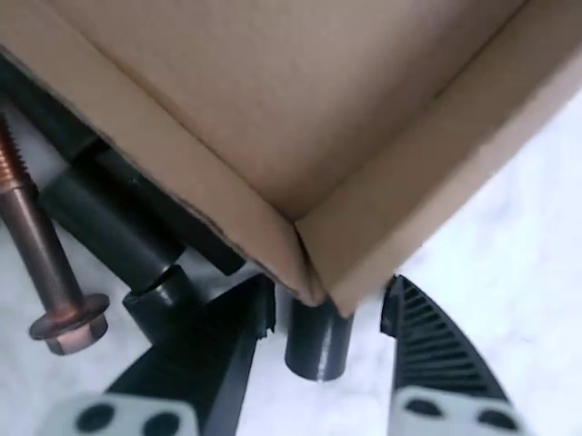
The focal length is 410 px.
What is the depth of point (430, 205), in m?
0.081
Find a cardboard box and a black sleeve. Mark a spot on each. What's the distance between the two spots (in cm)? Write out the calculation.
Cardboard box: at (300, 137), depth ≈ 11.7 cm
Black sleeve: at (317, 341), depth ≈ 11.4 cm
Offset across the image ≈ 5.8 cm
Depth offset = 11.7 - 11.4 = 0.3 cm
Total distance = √(offset across the image² + depth offset²) = √(5.8² + 0.3²) = 5.8 cm
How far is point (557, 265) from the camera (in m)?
0.133
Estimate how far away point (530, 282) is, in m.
0.134
